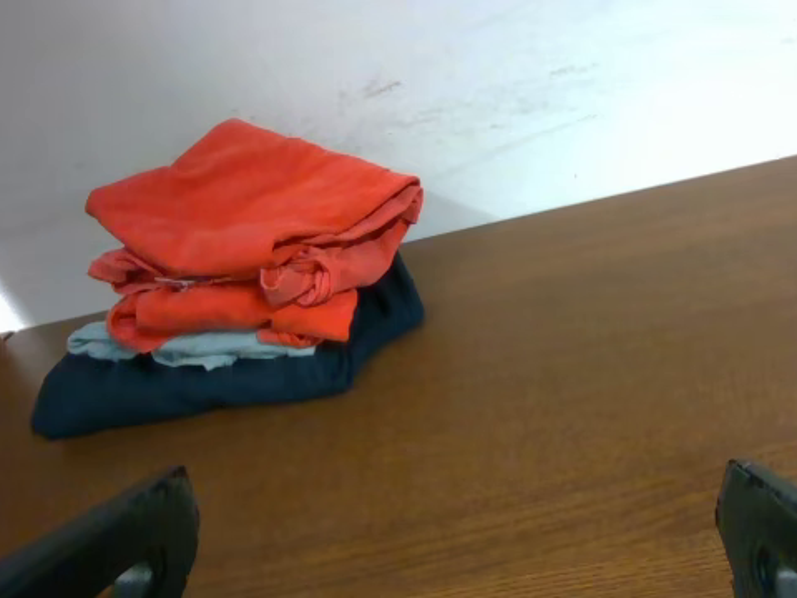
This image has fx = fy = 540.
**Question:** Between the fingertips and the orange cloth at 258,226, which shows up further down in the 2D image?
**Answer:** the fingertips

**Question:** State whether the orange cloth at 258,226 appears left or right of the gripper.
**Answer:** left

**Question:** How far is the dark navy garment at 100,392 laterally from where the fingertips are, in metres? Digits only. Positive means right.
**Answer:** -0.280

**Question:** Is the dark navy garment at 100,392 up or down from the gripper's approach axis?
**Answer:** down

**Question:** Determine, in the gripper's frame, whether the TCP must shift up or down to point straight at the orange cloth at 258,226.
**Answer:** down

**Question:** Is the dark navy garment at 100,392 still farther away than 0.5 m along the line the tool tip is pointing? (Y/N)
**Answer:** N

